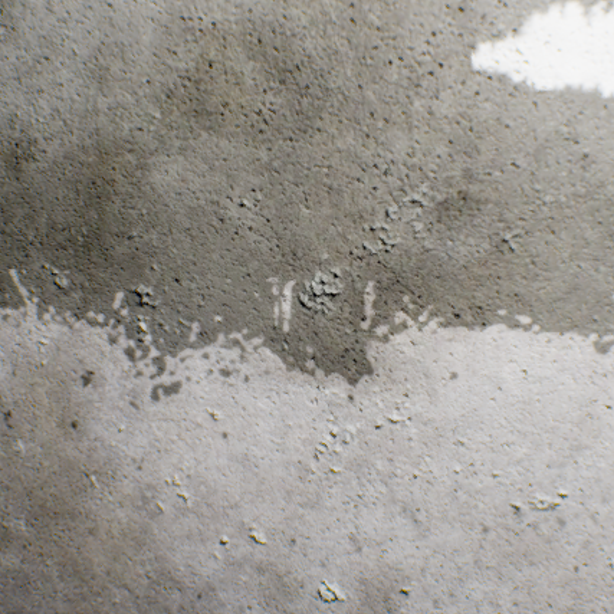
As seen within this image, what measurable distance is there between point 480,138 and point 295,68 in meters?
0.36

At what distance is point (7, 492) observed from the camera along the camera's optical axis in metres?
1.24

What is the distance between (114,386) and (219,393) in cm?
26

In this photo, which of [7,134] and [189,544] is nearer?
[7,134]

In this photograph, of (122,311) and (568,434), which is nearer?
(568,434)

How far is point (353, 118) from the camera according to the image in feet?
2.70

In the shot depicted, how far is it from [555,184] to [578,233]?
0.32 ft

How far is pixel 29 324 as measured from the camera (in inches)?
43.6

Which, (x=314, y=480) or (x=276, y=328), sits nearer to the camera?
(x=276, y=328)

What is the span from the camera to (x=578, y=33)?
706 millimetres

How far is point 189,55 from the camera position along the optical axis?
0.85 meters

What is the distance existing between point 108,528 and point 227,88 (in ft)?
3.51

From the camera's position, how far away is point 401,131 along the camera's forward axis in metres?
0.81

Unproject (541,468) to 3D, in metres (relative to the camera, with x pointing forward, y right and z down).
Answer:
(0.92, 0.47, 0.31)

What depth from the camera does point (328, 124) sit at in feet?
2.75

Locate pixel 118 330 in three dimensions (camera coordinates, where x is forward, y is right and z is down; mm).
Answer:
(1057, -420, 46)

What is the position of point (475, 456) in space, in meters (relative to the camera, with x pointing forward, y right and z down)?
(0.94, 0.34, 0.30)

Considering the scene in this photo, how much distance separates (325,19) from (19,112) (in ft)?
2.21

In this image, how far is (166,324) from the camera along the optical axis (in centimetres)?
103

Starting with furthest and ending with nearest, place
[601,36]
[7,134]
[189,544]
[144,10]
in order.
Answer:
[189,544]
[7,134]
[144,10]
[601,36]

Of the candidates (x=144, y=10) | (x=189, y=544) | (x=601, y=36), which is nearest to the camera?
(x=601, y=36)

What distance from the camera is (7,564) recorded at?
130cm

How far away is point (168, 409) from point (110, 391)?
5.8 inches
